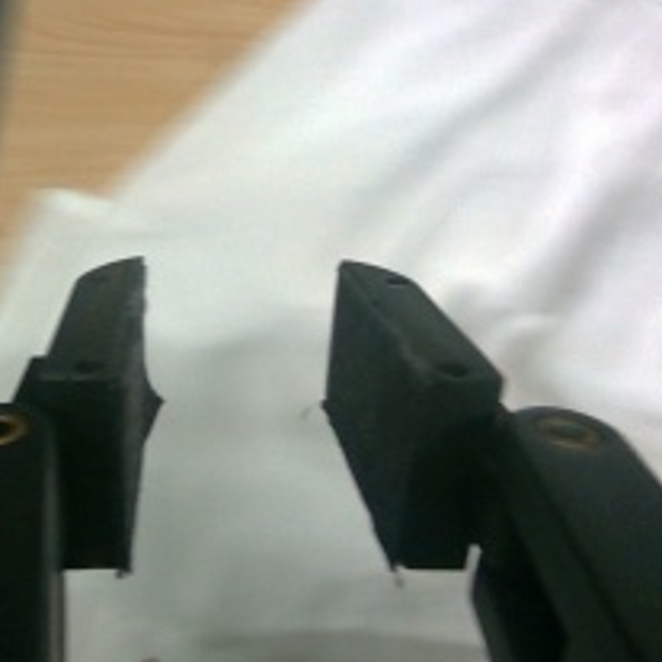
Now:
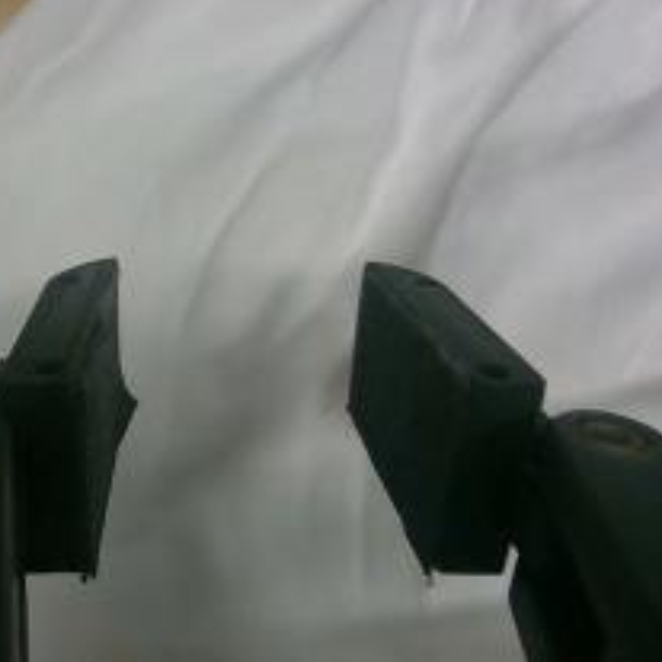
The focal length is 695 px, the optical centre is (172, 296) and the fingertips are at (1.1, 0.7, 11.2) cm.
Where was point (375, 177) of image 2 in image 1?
[537, 211]
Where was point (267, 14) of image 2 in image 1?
[447, 65]
